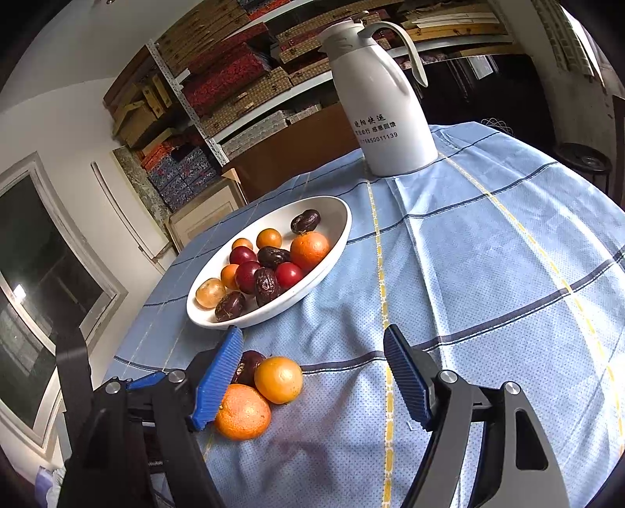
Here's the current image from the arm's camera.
Input: Is the surface at (386, 196) in front of the surface at (320, 77), as seen from the camera? Return a boolean.
Output: True
Input: Is the surface at (506, 238) in front of the surface at (126, 147), as seen from the camera? Return a boolean.
Output: True
Input: Is the surface at (192, 210) in front of the surface at (493, 265), as seen from the camera? Return a boolean.
Output: False
Input: Can you estimate how far the surface at (296, 323) is from the surface at (493, 265)?
Output: 192 mm
Input: How far apart are the surface at (320, 77) and the surface at (386, 196) in real space, point to point?
Output: 985 mm
Input: Taking 500 mm as the threshold, is the surface at (296, 323) beyond it from the camera? Return a boolean.
Output: False
Input: Distance of the surface at (126, 147) relative to the surface at (192, 210)?
Output: 791 mm
